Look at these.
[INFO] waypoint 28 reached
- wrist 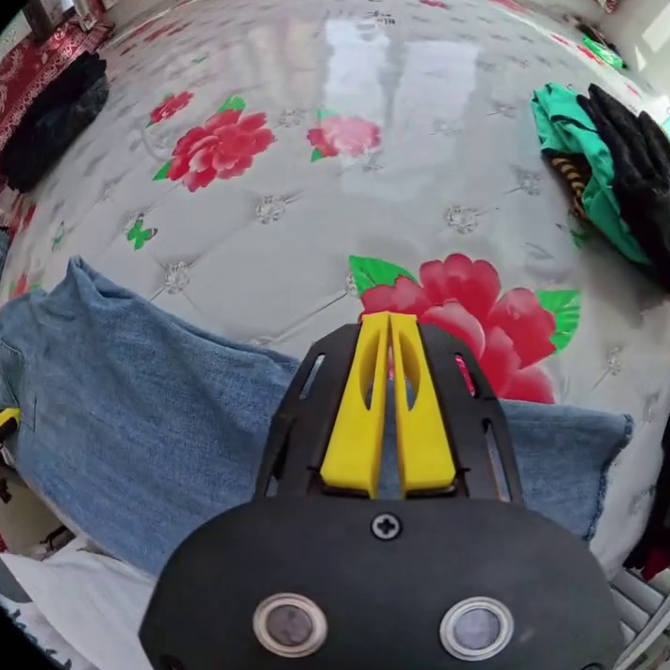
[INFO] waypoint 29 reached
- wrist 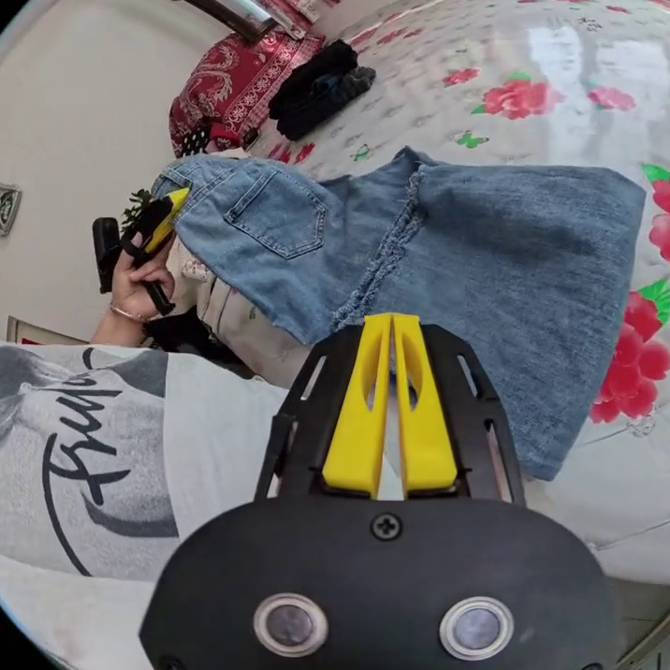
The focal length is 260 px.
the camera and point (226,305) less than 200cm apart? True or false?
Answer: true
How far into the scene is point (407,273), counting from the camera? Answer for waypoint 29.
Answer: 35.1cm
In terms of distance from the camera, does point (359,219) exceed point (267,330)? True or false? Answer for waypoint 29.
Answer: false
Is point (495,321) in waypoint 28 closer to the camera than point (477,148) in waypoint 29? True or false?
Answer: true
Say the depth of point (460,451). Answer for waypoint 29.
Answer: 6.0cm
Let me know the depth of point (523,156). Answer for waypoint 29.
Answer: 27.3cm
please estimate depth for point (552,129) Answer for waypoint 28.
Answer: 22.7cm
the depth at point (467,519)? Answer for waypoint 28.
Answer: 4.2cm
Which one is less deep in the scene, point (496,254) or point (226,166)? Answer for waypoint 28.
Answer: point (496,254)
